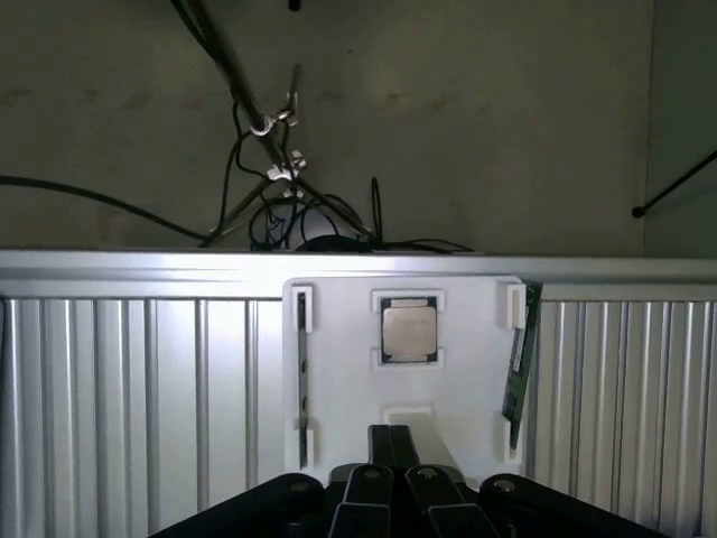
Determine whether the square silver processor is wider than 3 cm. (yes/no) yes
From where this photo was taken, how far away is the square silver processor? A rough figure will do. 35 cm
